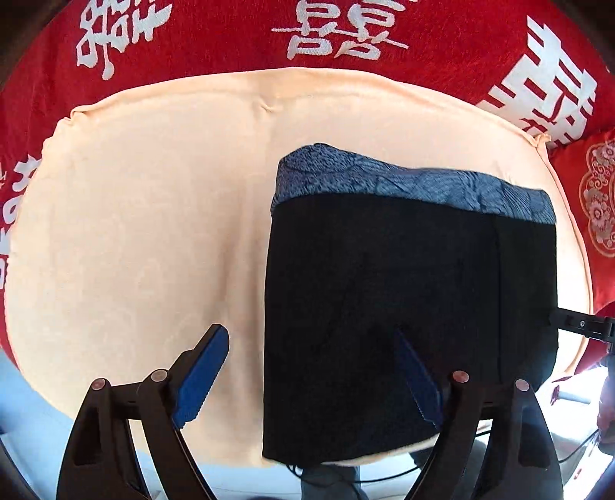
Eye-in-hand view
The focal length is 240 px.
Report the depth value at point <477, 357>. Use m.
approx. 0.119 m

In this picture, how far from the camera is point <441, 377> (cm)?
approx. 6.5 cm

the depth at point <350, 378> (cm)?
approx. 11.7 cm

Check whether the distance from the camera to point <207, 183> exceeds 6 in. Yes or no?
yes

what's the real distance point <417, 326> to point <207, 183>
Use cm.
approx. 23.5 cm

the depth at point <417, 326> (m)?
approx. 0.121 m

